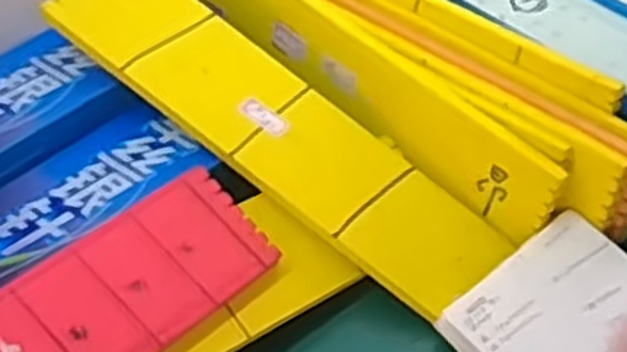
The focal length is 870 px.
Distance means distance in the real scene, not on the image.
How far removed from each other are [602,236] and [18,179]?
15.02 inches

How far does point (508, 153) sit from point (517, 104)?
0.139 feet

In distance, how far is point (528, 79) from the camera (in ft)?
1.999

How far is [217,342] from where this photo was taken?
1.749 feet

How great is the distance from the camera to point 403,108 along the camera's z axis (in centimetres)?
61.6

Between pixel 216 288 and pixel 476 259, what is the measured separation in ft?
0.557

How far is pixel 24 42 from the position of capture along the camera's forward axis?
2.140ft

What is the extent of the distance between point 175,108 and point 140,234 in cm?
9.7

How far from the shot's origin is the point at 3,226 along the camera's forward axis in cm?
56.9

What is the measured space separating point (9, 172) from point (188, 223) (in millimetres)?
129

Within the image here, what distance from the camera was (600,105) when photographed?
1.905 ft

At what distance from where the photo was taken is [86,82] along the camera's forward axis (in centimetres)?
63.4

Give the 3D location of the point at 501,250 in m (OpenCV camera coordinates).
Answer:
(0.126, 0.050, 0.575)

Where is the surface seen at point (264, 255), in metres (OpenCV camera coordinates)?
(-0.029, 0.050, 0.553)

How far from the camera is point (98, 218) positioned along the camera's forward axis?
563 millimetres

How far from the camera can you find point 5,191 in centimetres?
58.9

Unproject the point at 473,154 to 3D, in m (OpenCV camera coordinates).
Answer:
(0.109, -0.015, 0.589)

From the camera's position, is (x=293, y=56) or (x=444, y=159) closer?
(x=444, y=159)

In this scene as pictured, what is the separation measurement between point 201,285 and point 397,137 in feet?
0.605
